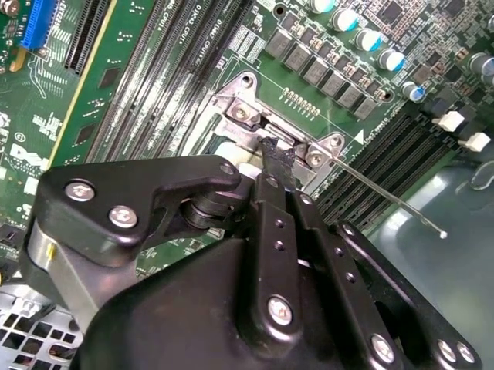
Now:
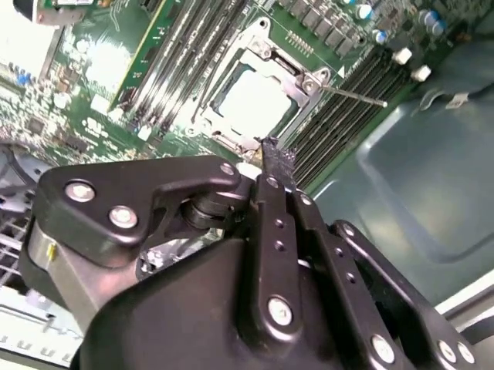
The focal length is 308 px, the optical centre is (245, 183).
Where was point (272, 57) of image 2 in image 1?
[262, 124]
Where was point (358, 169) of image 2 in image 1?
hidden
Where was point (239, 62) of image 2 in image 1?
[214, 133]
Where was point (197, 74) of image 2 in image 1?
[160, 149]
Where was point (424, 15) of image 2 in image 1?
[478, 60]
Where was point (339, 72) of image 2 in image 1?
[356, 138]
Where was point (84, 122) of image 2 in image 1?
[19, 208]
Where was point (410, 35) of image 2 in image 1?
[457, 86]
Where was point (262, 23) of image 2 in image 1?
[245, 80]
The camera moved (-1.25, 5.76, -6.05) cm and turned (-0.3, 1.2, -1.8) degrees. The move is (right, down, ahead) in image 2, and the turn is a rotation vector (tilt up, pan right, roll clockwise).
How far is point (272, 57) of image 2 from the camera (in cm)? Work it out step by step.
Match in image 1: (262, 124)
Lens distortion: small
With the camera's turn undone = (262, 124) rotated by (0.3, -1.2, 1.8) degrees = (257, 123)
Disparity in y = 123 − 57 = 66 px
Pixels from centre = 123 − 183 = -60 px
Depth = (focal length × move down − pixels from centre × move ahead) / disparity = (308 × 5.76 − (-60) × (-6.05)) / 66 = (1774.08 − 363) / 66 = 1411.08 / 66 = 21.4 cm
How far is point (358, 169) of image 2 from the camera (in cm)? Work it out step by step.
Match in image 1: hidden, so can't triangulate
Depth ≈ 24.2 cm
